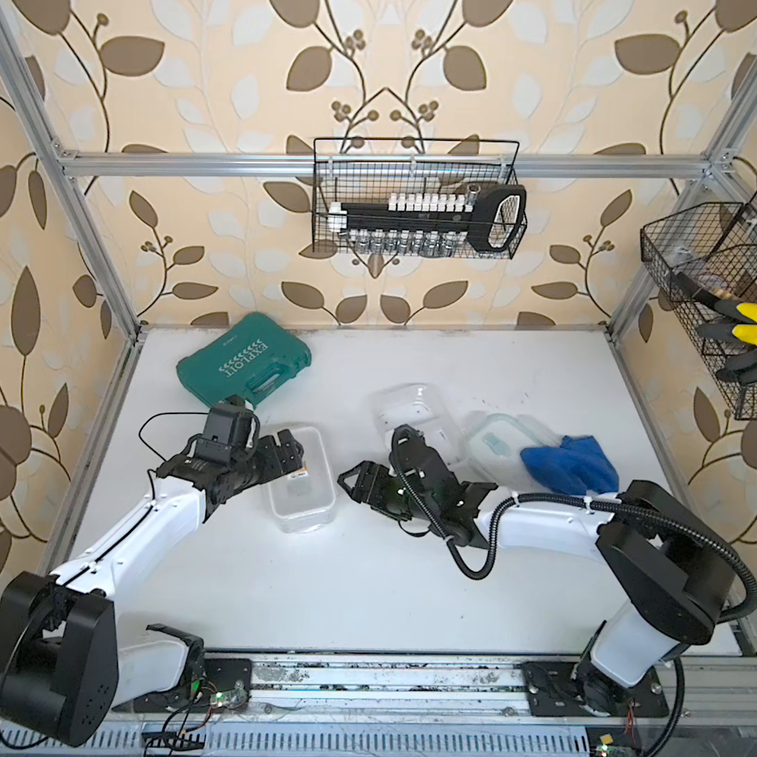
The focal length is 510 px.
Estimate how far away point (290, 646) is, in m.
0.790
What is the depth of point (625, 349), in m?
1.250
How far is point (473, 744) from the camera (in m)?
0.711
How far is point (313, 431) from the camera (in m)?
0.953
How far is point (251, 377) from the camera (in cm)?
107.8
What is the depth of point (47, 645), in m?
0.458
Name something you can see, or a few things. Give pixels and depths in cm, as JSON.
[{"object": "black socket set holder", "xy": [410, 222], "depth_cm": 86.4}, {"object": "aluminium front rail", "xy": [283, 690], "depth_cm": 76.3}, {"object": "back black wire basket", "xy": [424, 198], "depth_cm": 82.7}]
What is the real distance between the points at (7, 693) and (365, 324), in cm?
99.3
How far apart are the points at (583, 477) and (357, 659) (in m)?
0.508
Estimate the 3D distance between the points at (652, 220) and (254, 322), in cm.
81.7
